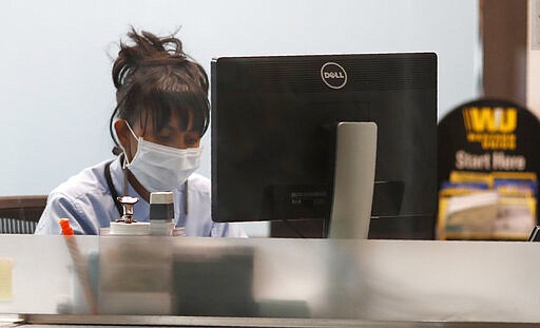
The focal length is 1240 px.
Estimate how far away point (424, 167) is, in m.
2.679
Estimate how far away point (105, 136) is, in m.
3.303
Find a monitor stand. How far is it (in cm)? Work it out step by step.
Position in the image: (353, 180)
Opposite edges: (348, 237), (359, 122)
Apparent size = √((359 - 348)² + (237 - 122)²) = 116 px
Actual size ≈ 23.9 cm
Distance from the camera = focal length · actual size / apparent size = 1240 · 23.9 / 116 = 255.5 cm
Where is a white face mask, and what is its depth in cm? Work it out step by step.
Position in the image: (162, 165)
Opposite edges: (123, 162), (197, 167)
Apparent size = √((197 - 123)² + (167 - 162)²) = 74 px
Actual size ≈ 18.1 cm
Distance from the camera = focal length · actual size / apparent size = 1240 · 18.1 / 74 = 303.3 cm
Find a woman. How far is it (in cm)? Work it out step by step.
Position in the image: (146, 145)
Opposite edges: (97, 233), (181, 45)
Apparent size = √((181 - 97)² + (233 - 45)²) = 206 px
Actual size ≈ 51.2 cm
Distance from the camera = focal length · actual size / apparent size = 1240 · 51.2 / 206 = 308.2 cm
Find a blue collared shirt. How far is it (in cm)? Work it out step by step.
Position in the image: (102, 209)
Opposite edges: (47, 200), (244, 232)
Apparent size = √((244 - 47)² + (232 - 200)²) = 200 px
Actual size ≈ 49.5 cm
Distance from the camera = focal length · actual size / apparent size = 1240 · 49.5 / 200 = 306.9 cm
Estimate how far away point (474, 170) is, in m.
3.778
